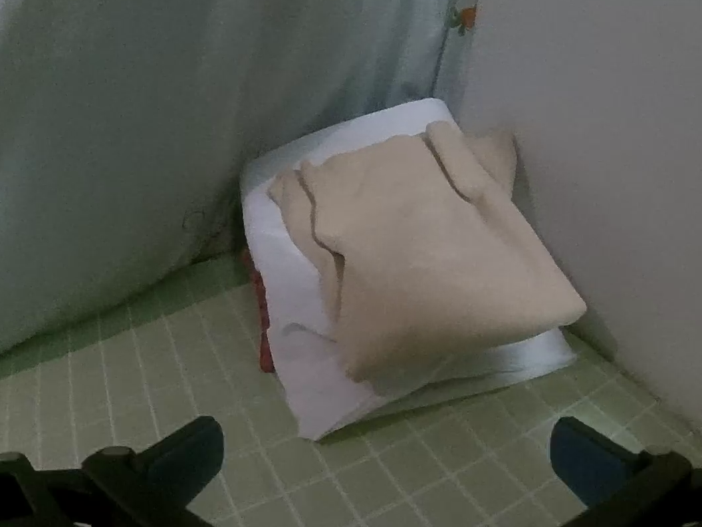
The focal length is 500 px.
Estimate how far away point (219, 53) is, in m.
0.41
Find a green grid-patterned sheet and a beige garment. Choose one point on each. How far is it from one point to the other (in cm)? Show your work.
Green grid-patterned sheet: pixel (459, 476), depth ≈ 36.5 cm
Beige garment: pixel (429, 262), depth ≈ 42.4 cm
Gap across the image ≈ 16.9 cm
Depth gap = 42.4 - 36.5 = 5.9 cm
Total distance = √(gap across the image² + depth gap²) = √(16.9² + 5.9²) = 17.9 cm
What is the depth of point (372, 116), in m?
0.53
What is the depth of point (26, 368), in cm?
45.0
